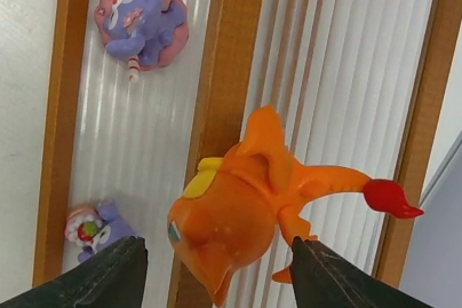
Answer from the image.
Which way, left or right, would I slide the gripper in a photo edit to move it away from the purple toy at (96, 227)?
right
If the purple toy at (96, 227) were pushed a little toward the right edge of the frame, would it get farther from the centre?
no
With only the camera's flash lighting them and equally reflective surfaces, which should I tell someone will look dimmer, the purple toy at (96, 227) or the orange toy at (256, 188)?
the purple toy
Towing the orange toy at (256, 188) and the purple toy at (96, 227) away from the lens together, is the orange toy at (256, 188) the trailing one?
yes
